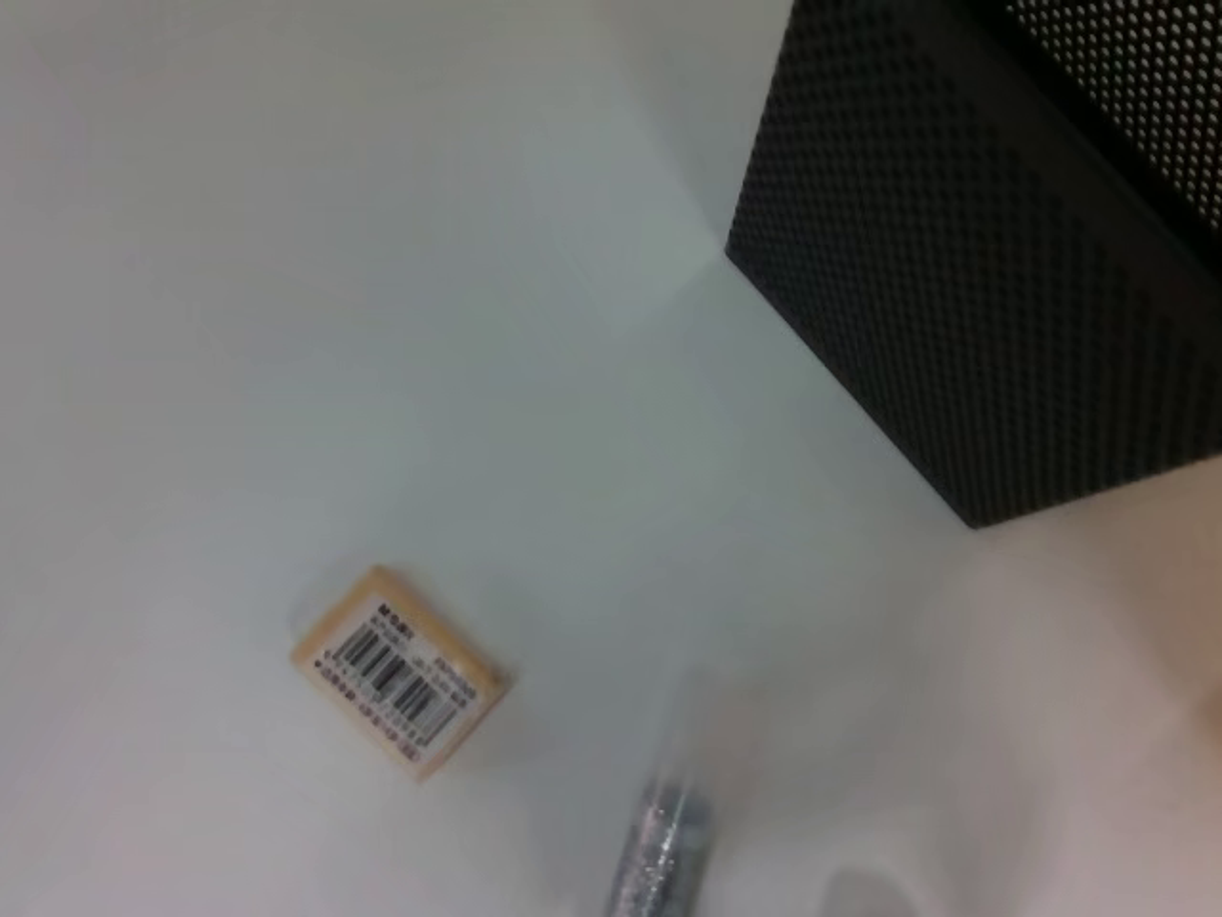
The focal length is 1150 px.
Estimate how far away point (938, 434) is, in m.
0.188
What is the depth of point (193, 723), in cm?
20.4
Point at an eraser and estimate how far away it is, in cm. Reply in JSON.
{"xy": [400, 669], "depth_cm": 20.1}
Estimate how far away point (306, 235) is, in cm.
21.9
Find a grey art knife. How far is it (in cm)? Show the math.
Position in the image: (661, 860)
Opposite edges: (644, 789), (722, 820)
Span in the image = √((722 − 644)² + (820 − 789)²) = 84 px
Physical span ≈ 1.5 cm
Depth = focal length × physical span ÷ span in the image = 1150 × 1.5 ÷ 84 = 20.5 cm
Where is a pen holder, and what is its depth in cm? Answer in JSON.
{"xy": [1012, 247], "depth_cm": 12.9}
